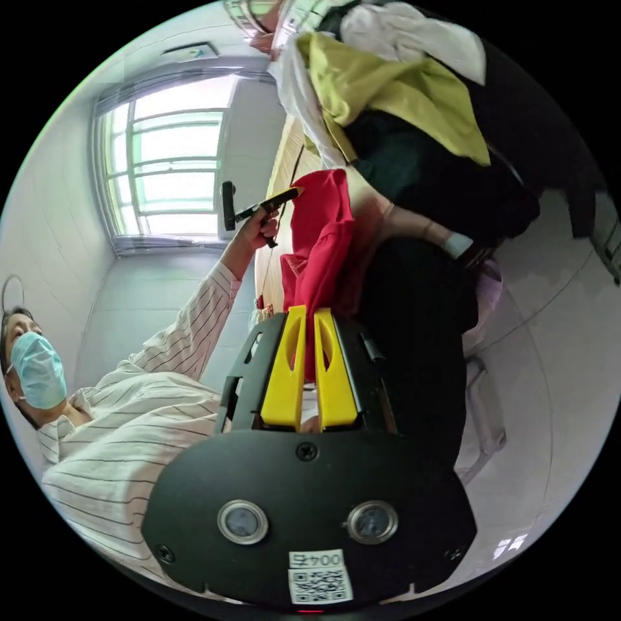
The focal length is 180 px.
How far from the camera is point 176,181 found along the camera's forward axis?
1729 mm

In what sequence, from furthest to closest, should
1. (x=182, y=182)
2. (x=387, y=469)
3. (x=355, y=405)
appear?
(x=182, y=182) > (x=355, y=405) > (x=387, y=469)

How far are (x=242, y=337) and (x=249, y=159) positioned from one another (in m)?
2.378

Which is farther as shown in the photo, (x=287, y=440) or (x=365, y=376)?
(x=365, y=376)

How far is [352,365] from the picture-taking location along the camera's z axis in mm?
79

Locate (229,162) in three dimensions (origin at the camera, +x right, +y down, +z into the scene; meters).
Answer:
(-1.101, -2.029, 1.710)

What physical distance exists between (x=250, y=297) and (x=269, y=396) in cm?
275.2

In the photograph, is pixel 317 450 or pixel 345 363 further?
pixel 345 363

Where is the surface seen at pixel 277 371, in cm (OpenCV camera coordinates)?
(-1.6, 2.4, 7.7)

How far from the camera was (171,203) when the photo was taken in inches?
78.81

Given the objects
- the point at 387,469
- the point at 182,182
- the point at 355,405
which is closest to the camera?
the point at 387,469

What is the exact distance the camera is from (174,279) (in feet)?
7.745

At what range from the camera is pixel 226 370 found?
2.018 metres

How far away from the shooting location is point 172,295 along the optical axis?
7.341ft

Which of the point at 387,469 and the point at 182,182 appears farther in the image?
the point at 182,182

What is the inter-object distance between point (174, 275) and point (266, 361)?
3.275 m

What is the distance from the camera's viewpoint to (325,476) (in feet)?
0.126

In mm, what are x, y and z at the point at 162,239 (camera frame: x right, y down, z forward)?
(-2578, -1314, 2285)

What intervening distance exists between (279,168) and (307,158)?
0.724m

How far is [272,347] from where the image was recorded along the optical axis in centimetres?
8.9

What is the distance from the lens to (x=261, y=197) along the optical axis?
7.397 ft

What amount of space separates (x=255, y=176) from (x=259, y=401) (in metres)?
2.824

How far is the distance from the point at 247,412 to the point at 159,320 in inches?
113.44
